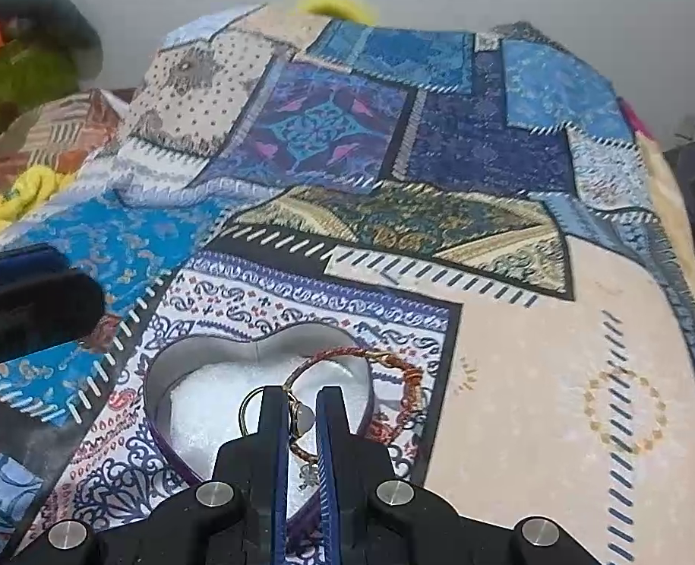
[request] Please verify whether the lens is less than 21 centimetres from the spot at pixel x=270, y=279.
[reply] no
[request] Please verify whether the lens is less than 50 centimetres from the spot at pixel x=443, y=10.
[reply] no
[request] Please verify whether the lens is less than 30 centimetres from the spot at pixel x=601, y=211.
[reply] no
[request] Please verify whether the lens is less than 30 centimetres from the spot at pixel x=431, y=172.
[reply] no
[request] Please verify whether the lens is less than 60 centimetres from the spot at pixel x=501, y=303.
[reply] yes
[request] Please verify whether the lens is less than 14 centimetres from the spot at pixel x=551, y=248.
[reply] no
